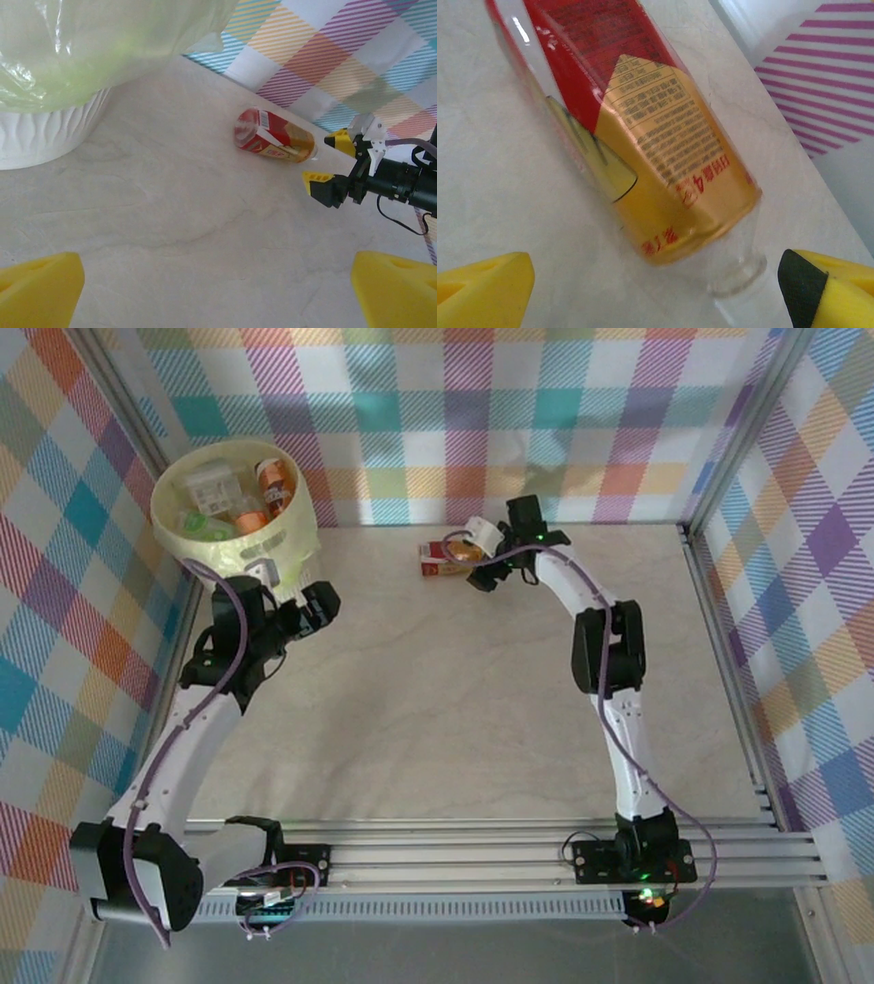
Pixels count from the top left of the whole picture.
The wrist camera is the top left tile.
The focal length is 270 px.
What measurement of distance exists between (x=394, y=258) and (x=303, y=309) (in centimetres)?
37.4

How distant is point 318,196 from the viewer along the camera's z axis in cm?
42.8

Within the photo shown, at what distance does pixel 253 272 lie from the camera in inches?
14.95

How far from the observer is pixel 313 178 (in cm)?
43.2

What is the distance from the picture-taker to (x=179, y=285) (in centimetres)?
31.8

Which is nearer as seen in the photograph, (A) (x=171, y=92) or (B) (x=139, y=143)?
(B) (x=139, y=143)

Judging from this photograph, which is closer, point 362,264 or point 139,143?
point 362,264

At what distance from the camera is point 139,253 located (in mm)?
310

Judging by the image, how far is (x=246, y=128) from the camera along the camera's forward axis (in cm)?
44.8

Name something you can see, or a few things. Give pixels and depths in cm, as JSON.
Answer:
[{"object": "bin", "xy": [81, 48], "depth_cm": 15.1}, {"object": "bottle", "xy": [274, 135], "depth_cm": 43.7}]

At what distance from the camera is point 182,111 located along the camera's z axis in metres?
0.44

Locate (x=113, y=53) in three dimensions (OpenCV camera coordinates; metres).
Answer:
(-0.063, -0.069, 0.165)

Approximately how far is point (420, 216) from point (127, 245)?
866 mm

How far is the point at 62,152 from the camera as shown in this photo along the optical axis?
0.979 feet

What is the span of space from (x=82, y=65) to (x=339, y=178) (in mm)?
364

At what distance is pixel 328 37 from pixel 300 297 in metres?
0.43

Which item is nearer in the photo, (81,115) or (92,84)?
(92,84)

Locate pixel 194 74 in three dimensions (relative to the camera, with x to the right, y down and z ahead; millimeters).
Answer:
(-36, -165, 492)
